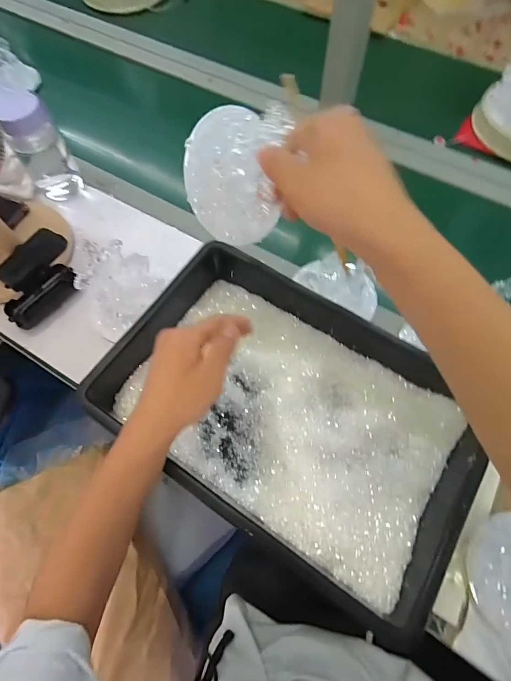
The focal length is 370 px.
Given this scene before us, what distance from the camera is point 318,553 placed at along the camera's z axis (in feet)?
1.25

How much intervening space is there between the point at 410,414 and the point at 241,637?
0.37 meters

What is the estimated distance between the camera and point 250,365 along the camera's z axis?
0.50 meters

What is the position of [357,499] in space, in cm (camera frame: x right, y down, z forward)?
(12.0, 18.6, 42.7)

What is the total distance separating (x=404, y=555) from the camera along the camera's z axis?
0.38 metres

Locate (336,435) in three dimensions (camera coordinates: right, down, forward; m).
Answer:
(0.103, 0.121, 0.466)

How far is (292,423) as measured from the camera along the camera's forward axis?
18.16 inches

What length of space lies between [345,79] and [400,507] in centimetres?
65.5

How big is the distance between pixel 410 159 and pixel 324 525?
721 millimetres

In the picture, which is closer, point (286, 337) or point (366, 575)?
point (366, 575)

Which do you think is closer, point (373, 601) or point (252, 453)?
point (373, 601)

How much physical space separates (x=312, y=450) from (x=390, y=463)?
0.314 ft

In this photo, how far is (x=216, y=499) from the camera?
36.8 centimetres

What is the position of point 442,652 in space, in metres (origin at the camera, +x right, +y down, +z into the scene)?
(0.202, 0.339, 0.396)

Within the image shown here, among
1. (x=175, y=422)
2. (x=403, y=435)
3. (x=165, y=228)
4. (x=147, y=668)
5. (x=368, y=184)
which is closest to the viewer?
(x=368, y=184)

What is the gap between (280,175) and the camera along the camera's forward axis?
27.2 centimetres

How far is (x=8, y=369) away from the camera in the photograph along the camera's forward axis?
3.220 feet

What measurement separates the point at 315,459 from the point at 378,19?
1.01 m

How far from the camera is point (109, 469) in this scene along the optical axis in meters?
0.34

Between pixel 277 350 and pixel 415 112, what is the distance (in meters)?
0.83

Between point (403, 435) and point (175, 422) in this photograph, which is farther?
point (403, 435)

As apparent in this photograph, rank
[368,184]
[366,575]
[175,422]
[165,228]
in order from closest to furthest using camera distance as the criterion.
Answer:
[368,184] < [175,422] < [366,575] < [165,228]

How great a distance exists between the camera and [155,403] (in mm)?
326
